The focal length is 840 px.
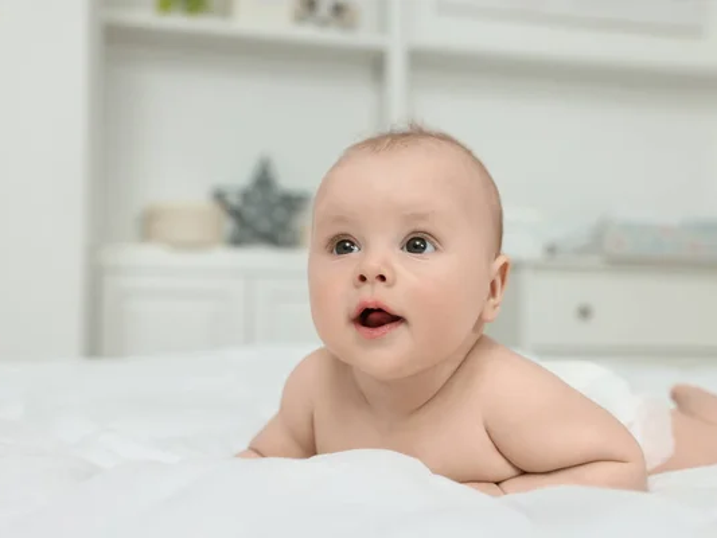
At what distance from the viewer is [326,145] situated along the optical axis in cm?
269

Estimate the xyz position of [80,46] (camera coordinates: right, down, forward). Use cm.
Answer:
(-68, -55, 207)

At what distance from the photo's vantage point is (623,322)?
89.5 inches

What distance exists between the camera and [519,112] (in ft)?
9.29

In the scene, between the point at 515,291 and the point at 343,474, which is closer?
the point at 343,474

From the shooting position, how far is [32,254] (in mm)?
2027

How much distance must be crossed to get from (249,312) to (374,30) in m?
1.05

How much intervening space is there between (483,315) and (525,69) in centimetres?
227

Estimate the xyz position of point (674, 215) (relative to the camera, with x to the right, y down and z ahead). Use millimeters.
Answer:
(1094, -184, 2884)

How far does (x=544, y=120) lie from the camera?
285 cm

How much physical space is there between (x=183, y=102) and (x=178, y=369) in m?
1.57

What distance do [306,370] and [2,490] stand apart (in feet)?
1.06

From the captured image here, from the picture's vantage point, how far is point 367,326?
0.59m

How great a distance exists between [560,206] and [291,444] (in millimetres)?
2230

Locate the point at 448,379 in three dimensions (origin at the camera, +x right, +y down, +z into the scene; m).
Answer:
(0.07, 0.09, 0.67)

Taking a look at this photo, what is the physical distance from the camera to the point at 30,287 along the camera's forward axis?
6.62 ft

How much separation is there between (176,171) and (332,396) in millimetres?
1981

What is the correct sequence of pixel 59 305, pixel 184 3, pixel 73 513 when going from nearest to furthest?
pixel 73 513, pixel 59 305, pixel 184 3

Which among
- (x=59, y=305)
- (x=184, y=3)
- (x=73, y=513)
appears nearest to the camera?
(x=73, y=513)

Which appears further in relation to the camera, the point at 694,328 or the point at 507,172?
the point at 507,172

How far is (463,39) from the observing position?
109 inches

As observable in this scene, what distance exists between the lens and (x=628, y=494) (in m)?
0.45

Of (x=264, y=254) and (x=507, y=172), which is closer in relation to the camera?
(x=264, y=254)
